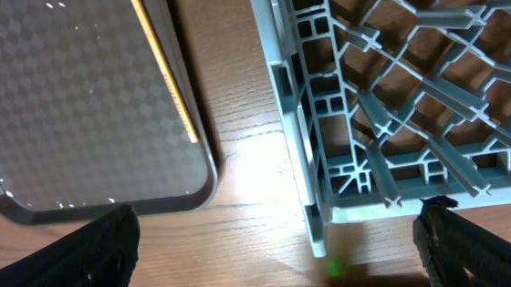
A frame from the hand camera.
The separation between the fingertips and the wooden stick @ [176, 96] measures 0.222 meters.
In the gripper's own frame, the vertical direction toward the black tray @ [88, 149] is down.
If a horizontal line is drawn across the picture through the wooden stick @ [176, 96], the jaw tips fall below it.
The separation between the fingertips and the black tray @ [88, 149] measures 0.306 meters.
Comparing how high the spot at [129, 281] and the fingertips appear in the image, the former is lower.
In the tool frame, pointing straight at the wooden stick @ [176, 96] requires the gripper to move down.
